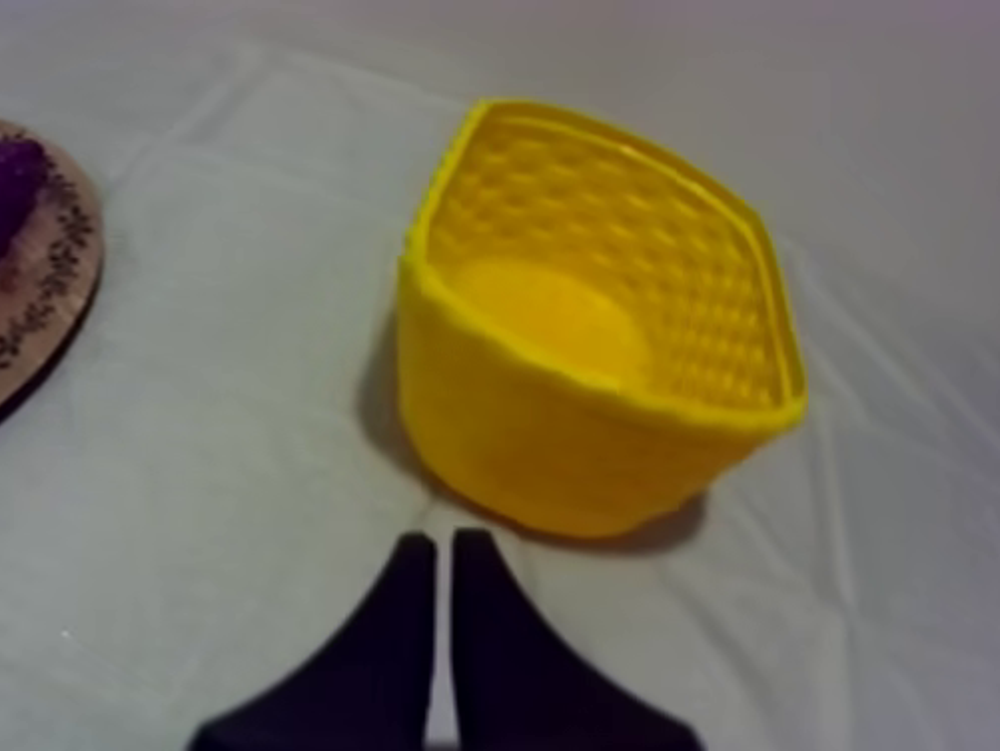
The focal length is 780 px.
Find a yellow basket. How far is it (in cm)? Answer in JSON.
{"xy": [645, 402], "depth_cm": 27.0}
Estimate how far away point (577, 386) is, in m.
0.269
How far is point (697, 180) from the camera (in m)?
0.431
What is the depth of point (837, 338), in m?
0.555
